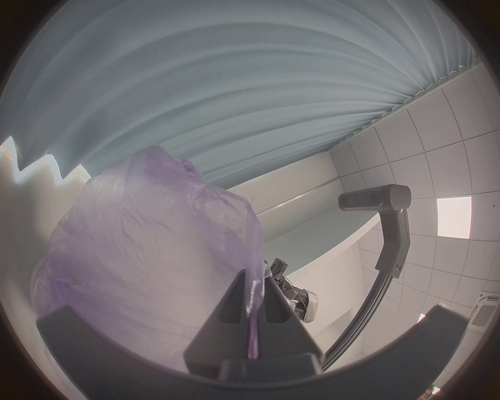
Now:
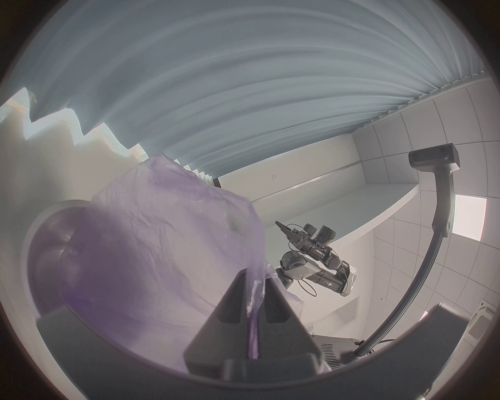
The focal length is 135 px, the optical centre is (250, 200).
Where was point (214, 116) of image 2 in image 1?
[178, 155]
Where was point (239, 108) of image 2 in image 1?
[200, 146]
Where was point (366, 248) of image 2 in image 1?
[353, 260]
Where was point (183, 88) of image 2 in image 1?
[142, 137]
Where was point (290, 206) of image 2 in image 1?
[272, 227]
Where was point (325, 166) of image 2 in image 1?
[304, 185]
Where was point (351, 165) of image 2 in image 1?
[330, 181]
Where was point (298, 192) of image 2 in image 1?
[279, 213]
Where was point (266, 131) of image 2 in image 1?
[236, 160]
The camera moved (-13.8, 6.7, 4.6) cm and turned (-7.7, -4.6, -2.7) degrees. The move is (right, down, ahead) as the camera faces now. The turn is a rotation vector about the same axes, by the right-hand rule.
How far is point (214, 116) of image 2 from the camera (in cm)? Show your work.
In image 1: (178, 155)
Lens distortion: too large to triangulate
Depth by eye ≈ 55.9 cm
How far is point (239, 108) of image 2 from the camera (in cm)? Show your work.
In image 1: (200, 146)
Lens distortion: too large to triangulate
Depth by eye ≈ 56.8 cm
